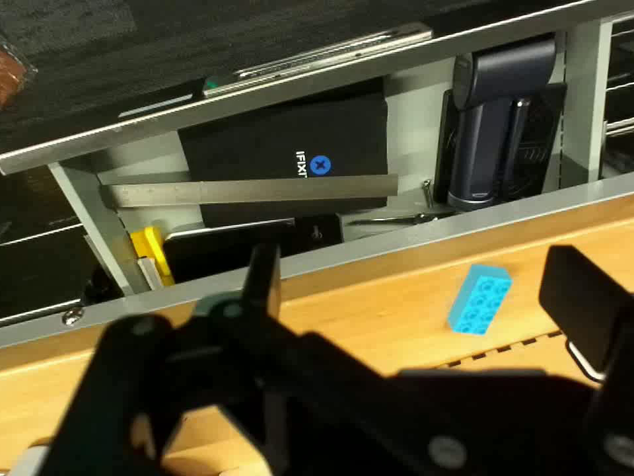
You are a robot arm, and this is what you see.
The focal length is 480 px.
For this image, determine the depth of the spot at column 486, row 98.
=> About 0.470m.
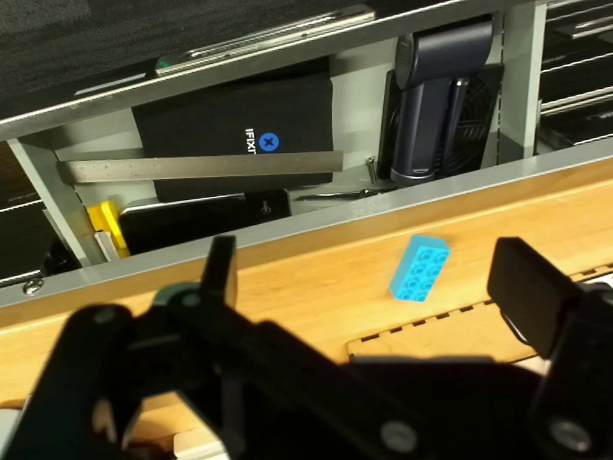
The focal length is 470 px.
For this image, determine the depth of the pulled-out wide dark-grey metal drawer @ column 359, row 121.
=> About 0.556m.
